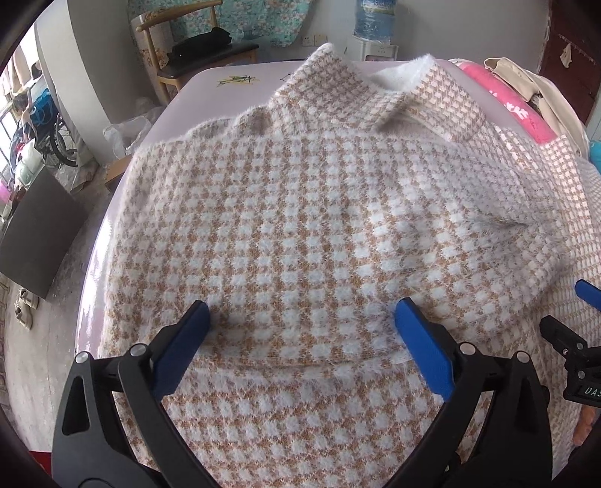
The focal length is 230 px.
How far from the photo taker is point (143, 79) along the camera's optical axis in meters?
0.926

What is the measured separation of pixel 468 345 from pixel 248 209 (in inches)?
5.45

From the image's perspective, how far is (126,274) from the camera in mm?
111

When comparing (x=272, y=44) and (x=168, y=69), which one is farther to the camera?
(x=272, y=44)

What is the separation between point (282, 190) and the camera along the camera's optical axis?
149mm

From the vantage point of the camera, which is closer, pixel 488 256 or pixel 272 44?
pixel 488 256

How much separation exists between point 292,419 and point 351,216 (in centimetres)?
11.9

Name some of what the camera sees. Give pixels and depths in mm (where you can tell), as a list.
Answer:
- wooden chair [219,56]: 668 mm
- water bottle [375,18]
- fluffy tan-and-white houndstooth coat [319,210]: 141 mm
- dark board [33,233]
- pale lilac table [195,98]: 274 mm

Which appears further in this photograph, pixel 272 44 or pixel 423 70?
pixel 272 44

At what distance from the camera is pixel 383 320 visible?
0.334ft

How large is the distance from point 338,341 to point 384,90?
0.267 m

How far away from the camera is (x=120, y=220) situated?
0.437 feet

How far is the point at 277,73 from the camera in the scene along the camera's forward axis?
0.313 metres

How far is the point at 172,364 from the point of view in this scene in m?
0.068

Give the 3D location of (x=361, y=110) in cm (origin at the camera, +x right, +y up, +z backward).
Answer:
(5.9, 12.8, -19.9)

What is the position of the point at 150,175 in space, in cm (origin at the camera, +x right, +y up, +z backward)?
(-12.3, 5.2, -15.3)

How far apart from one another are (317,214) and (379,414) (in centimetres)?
11.9

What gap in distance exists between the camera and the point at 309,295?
0.113 m
